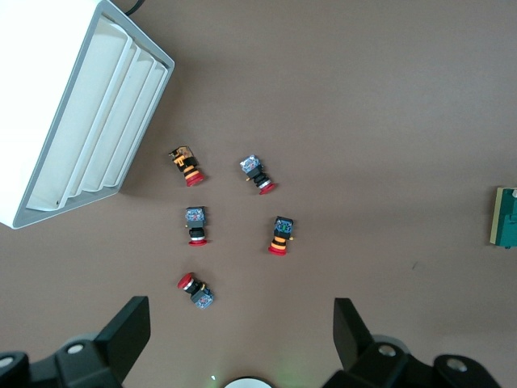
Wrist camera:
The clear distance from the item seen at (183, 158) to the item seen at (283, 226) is 16.4 cm.
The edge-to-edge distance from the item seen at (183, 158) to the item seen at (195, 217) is 4.3 cm.
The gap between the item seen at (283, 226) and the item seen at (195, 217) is 12.9 cm.
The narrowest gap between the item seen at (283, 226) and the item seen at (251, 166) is 5.4 cm.
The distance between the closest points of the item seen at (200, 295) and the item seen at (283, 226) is 15.6 cm.
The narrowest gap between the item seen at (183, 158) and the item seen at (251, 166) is 7.5 cm.
